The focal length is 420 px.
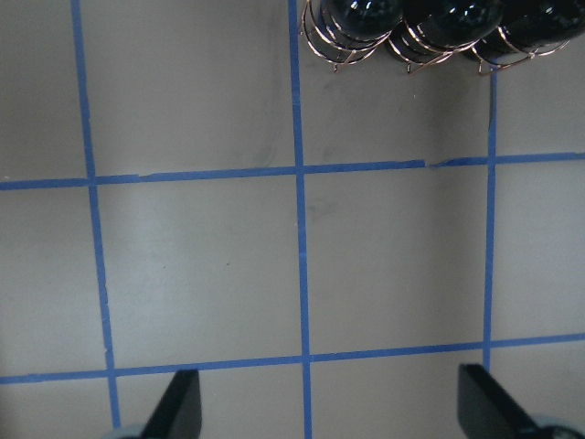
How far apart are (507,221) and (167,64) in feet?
1.48

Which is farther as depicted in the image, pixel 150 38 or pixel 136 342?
pixel 136 342

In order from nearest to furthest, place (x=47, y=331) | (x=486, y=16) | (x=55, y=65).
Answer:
(x=486, y=16) → (x=55, y=65) → (x=47, y=331)

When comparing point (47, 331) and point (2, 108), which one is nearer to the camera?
point (2, 108)

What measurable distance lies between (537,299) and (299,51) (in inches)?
17.13

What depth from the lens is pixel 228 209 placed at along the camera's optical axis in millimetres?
507

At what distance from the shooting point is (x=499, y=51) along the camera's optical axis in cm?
42.8

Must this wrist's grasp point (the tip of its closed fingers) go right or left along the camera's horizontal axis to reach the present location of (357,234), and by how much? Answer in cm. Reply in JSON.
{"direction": "right", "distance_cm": 6.3}

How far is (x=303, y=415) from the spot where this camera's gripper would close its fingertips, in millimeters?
439

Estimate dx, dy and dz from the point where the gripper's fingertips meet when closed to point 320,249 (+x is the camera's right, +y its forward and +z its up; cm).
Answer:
(1.7, 36.1, 2.0)

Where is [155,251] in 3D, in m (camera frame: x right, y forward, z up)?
(-0.171, 0.509, -0.042)

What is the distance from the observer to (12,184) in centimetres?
48.7

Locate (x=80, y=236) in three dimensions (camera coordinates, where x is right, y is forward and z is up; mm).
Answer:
(-257, 500, -23)

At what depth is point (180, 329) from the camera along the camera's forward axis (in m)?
0.52

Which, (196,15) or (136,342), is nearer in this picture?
(196,15)

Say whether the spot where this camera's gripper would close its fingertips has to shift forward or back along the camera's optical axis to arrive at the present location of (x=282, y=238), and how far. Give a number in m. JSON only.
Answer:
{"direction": "forward", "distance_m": 0.357}

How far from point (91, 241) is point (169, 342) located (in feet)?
0.51

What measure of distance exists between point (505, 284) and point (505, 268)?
0.86 inches

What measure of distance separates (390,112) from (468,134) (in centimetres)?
10.0

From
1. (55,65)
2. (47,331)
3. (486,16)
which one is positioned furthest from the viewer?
(47,331)

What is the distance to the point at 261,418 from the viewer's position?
21.55 inches

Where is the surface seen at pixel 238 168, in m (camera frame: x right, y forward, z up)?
(-0.071, 0.501, 0.057)

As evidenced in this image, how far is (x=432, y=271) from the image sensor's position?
53.4cm

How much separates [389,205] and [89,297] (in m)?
0.38

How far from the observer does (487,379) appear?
0.429 ft

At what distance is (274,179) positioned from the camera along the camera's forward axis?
50.6 cm

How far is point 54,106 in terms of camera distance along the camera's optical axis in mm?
478
